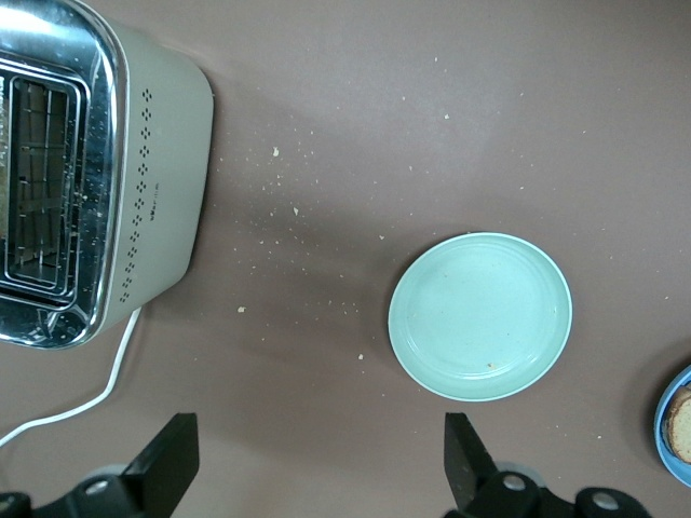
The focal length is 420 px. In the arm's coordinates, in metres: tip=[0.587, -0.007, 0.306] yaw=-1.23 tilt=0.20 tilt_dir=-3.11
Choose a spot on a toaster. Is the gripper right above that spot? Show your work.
Toaster: at (119, 216)
Going straight down, the gripper lands at: (356, 241)
Offset right in the image ~ -0.159 m
Offset up in the image ~ 0.060 m
Image right, in the arm's axes = (cos(yaw), sin(yaw)) = (cos(-1.23), sin(-1.23)) = (0.334, -0.942)
Image up, in the arm's axes = (-sin(yaw), cos(yaw)) = (0.942, 0.334)
Move = offset right * image right + offset up * image up = -0.159 * (0.334, -0.942) + 0.060 * (0.942, 0.334) = (0.003, 0.170) m
Target = tip + move = (0.587, -0.007) + (0.003, 0.170) = (0.590, 0.163) m
Distance to move = sqrt(0.003**2 + 0.170**2) = 0.170 m
Lined up (within 0.02 m)? 0.170 >= 0.02, so no
